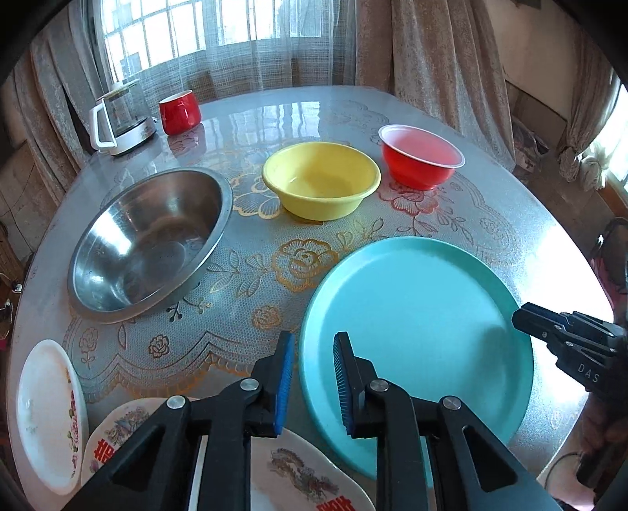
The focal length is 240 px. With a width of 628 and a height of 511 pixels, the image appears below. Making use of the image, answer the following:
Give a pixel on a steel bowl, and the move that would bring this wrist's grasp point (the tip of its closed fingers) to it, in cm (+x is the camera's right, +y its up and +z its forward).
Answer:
[148, 243], offset (-17.4, 6.7, 8.2)

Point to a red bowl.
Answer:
(422, 155)

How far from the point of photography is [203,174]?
0.20 metres

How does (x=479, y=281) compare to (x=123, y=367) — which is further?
(x=479, y=281)

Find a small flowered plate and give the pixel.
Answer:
(48, 412)

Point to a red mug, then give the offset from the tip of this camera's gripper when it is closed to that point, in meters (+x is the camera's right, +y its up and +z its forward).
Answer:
[180,112], offset (-0.272, 0.366, 0.227)

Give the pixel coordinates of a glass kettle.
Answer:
(120,117)

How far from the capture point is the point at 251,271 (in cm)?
20.1

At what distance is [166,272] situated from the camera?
0.20 m

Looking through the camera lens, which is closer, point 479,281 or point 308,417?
point 308,417

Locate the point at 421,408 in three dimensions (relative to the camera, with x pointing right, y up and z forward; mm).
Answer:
(38, -47, 68)

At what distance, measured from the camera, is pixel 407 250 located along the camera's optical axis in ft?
0.68

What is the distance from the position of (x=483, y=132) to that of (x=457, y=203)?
110.7 cm

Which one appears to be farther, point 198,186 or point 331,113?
point 331,113

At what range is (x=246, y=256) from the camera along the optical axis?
210mm

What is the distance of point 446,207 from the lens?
0.26m

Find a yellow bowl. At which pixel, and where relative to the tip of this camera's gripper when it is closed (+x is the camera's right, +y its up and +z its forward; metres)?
[322,179], offset (0.011, 0.146, 0.137)

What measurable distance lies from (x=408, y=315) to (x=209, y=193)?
0.659 ft

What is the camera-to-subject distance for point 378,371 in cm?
15.2

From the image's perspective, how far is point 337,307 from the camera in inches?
6.98

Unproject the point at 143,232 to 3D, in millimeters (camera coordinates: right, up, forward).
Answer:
(-181, 45, 208)

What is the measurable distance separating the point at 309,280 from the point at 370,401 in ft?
0.43
